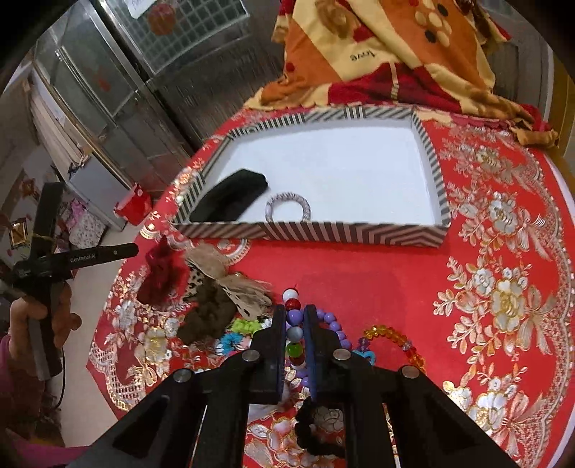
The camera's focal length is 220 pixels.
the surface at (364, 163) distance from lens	26.3 centimetres
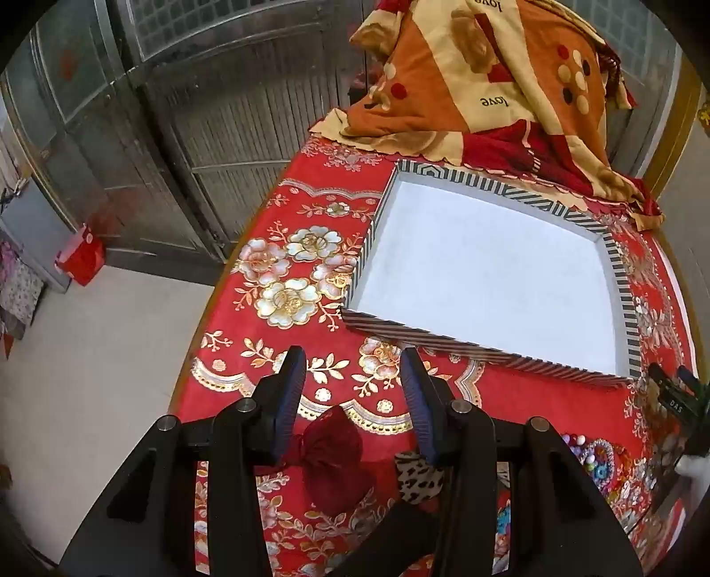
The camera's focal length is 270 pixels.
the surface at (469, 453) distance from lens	5.7 centimetres
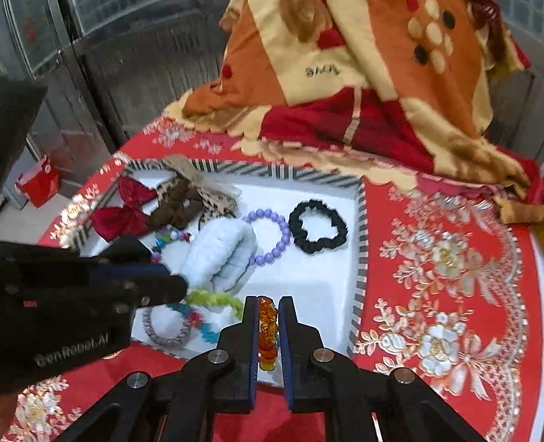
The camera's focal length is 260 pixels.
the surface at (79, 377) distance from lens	18.4 centimetres
